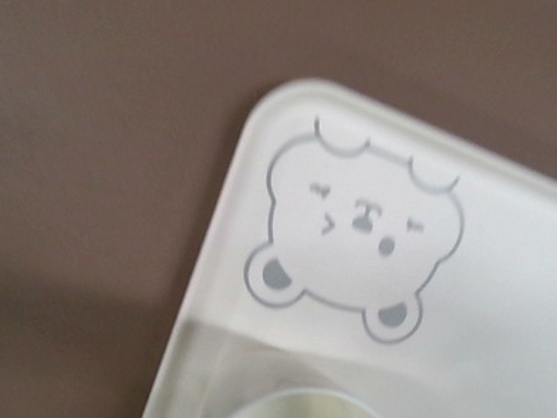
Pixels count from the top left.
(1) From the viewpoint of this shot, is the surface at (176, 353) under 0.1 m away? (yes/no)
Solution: no
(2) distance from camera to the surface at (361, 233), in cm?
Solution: It's roughly 26.3 cm from the lens.
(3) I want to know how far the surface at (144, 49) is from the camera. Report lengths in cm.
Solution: Approximately 24.5 cm.
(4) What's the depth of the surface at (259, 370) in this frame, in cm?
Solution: The depth is 25.5 cm.
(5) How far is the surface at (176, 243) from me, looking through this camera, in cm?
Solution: Close to 25.0 cm.
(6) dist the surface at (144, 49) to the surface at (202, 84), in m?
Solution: They're about 0.028 m apart.
